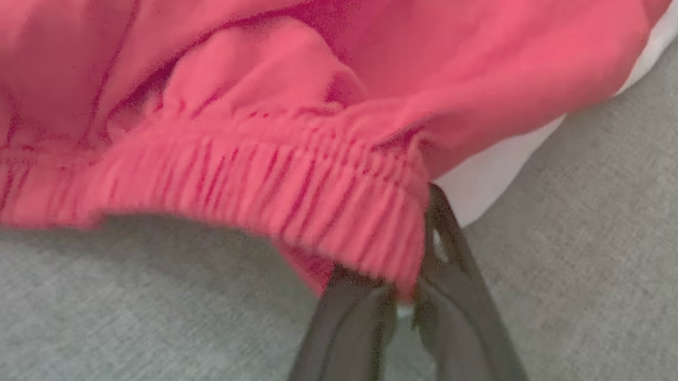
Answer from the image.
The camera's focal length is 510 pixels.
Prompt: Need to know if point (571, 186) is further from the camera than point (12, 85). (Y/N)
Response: Y.

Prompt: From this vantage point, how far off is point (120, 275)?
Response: About 11.7 cm.

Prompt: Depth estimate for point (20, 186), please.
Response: About 12.2 cm.

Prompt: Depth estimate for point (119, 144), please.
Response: About 11.2 cm.

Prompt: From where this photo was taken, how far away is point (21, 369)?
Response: About 10.5 cm.

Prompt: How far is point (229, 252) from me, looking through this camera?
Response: About 12.2 cm.

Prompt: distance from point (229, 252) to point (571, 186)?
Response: About 9.9 cm.

